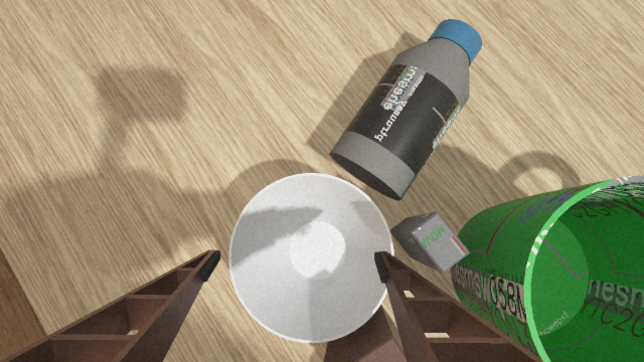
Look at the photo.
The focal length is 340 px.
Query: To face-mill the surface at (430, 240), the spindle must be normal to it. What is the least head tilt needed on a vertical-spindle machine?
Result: 0°
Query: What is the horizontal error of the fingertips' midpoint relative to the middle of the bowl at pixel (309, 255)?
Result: 0.3 centimetres
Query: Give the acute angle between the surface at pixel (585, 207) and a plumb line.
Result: 2°
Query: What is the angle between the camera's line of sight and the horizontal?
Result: 81°
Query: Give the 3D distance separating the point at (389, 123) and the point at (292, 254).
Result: 10.3 centimetres
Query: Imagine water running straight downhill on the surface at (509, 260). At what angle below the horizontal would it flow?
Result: 90°
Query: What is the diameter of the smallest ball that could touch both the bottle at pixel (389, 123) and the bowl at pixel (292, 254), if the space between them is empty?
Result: 1.0 centimetres
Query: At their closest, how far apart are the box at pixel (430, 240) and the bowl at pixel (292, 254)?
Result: 0.4 centimetres
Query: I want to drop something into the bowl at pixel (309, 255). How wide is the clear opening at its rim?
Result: 8.4 centimetres
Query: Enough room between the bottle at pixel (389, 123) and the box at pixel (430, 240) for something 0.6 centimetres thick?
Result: yes
